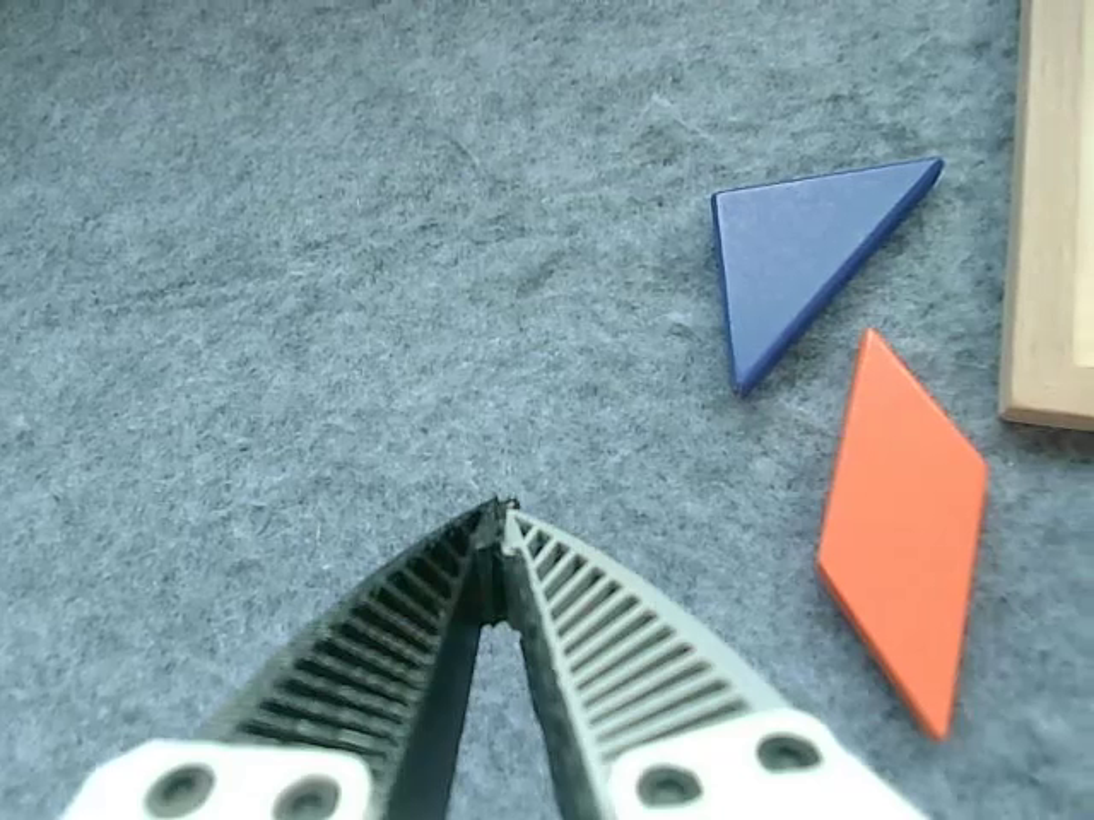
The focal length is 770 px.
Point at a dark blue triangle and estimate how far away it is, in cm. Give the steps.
Location: (795, 238)
Edges: (740, 189), (846, 281)
Size in the image = sqrt((846 - 740)^2 + (281 - 189)^2) = 140 px
Actual size ≈ 3.0 cm
Depth = focal length * actual size / size in the image = 770 * 3.0 / 140 = 16.5 cm
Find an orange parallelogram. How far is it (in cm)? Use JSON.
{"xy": [910, 486], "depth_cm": 13.9}
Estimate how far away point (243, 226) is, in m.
0.212
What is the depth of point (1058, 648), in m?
0.132
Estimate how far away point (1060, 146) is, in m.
0.153
